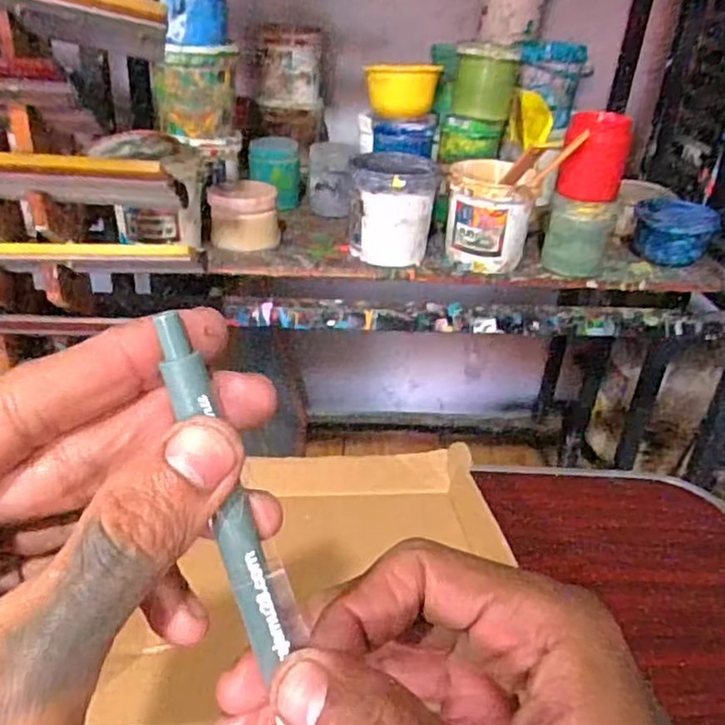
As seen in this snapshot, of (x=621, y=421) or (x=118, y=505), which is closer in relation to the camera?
(x=118, y=505)

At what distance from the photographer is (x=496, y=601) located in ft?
0.564

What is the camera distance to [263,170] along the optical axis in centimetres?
100.1

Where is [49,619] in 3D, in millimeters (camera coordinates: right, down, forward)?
(-59, 48, 125)

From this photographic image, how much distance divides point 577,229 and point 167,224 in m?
0.520

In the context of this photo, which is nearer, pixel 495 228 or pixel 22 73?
pixel 22 73

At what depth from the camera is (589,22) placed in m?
1.200

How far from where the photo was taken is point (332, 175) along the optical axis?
0.997 metres

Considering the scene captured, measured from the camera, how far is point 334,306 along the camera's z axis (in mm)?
808

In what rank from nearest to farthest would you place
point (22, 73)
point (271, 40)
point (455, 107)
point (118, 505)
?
point (118, 505) → point (22, 73) → point (455, 107) → point (271, 40)

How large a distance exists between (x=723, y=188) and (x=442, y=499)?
653mm

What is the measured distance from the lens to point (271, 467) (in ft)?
2.110

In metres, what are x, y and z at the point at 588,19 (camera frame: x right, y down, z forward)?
(0.408, -0.620, 1.199)

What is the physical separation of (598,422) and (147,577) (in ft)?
4.357

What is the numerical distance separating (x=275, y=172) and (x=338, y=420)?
783 mm

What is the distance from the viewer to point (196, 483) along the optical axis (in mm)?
147

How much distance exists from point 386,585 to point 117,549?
7.6 cm

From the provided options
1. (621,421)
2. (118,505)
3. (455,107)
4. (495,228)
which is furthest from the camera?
(621,421)

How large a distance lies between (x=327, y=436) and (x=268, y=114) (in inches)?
28.89

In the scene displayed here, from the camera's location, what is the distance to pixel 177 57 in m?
0.849

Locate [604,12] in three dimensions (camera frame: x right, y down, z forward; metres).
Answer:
(0.432, -0.625, 1.185)

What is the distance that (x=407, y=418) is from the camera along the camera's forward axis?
1654 millimetres

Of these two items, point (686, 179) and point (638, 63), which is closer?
point (686, 179)
